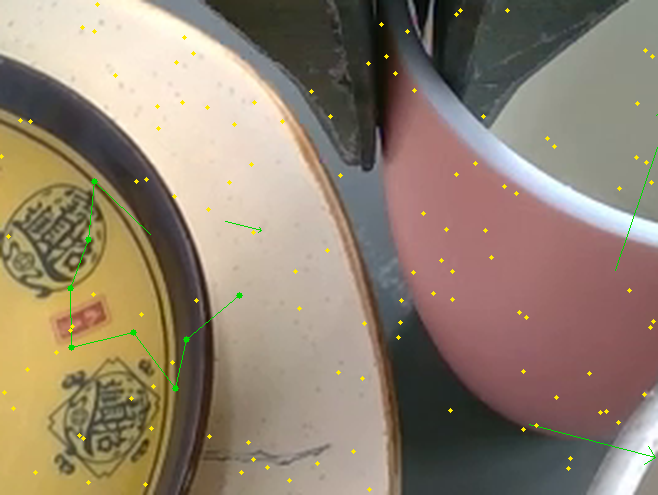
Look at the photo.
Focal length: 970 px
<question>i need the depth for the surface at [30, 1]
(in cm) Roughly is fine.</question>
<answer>21 cm</answer>
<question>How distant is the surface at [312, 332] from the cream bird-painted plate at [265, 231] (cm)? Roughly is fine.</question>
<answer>2 cm</answer>
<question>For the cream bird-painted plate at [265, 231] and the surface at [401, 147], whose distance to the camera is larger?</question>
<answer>the cream bird-painted plate at [265, 231]</answer>
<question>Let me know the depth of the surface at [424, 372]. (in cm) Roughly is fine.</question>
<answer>21 cm</answer>
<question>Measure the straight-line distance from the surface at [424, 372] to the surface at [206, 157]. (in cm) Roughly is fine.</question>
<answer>7 cm</answer>
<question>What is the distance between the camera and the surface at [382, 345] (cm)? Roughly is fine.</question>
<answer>18 cm</answer>
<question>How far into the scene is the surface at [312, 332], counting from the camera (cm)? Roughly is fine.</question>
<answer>18 cm</answer>
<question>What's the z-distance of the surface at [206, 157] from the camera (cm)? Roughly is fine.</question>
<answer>20 cm</answer>
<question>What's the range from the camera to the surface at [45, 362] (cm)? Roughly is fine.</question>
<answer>19 cm</answer>
